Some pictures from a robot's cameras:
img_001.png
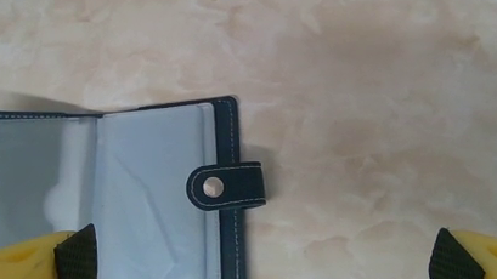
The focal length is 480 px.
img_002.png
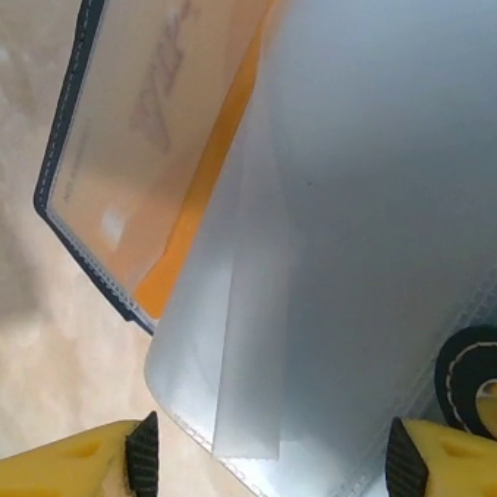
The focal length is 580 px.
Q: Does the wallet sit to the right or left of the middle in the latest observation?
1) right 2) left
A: 1)
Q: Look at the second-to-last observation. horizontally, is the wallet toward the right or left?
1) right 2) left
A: 2)
